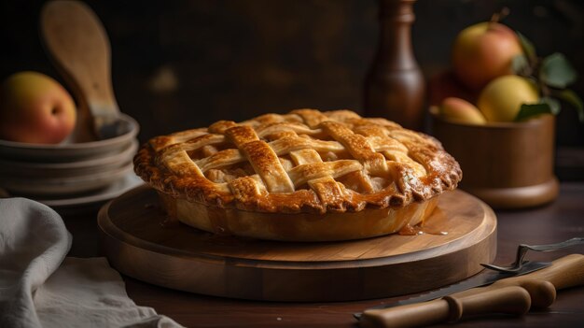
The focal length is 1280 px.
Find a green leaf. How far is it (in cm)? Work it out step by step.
Location: (557, 71)
Edge pixels: (542, 62), (573, 82)
Size in pixels = sqrt((573 - 542)^2 + (82 - 62)^2) = 37 px
Real size: about 3.6 cm
Distance from the camera = focal length * real size / size in pixels = 1280 * 3.6 / 37 = 124.5 cm
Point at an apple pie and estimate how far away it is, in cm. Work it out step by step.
Location: (299, 177)
Edge pixels: (137, 174), (459, 177)
Size in pixels = sqrt((459 - 137)^2 + (177 - 174)^2) = 322 px
Real size: about 25.8 cm
Distance from the camera = focal length * real size / size in pixels = 1280 * 25.8 / 322 = 102.6 cm
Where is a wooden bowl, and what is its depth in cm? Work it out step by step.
Location: (504, 160)
Edge pixels: (432, 133), (557, 179)
Size in pixels = sqrt((557 - 432)^2 + (179 - 133)^2) = 133 px
Real size: about 12.7 cm
Distance from the camera = focal length * real size / size in pixels = 1280 * 12.7 / 133 = 122.2 cm
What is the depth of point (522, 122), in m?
1.213
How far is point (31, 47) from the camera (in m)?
1.417
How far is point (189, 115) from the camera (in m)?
1.495
